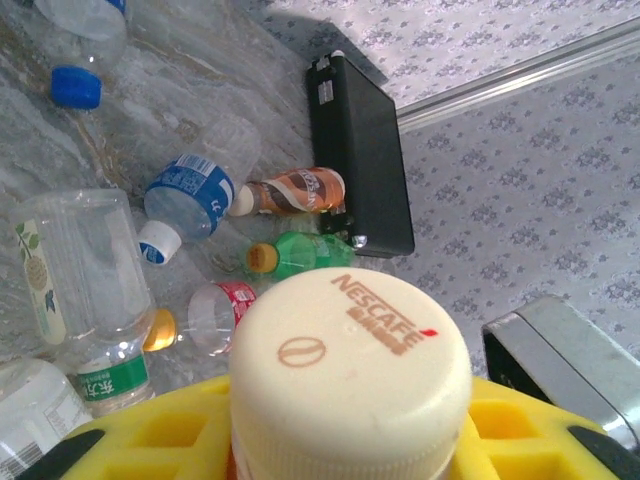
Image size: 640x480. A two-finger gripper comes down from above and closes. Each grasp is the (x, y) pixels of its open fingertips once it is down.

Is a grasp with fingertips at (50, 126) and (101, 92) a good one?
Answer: Yes

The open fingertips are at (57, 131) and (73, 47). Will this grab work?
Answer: No

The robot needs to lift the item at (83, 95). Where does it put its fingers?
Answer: [[11, 101], [109, 93]]

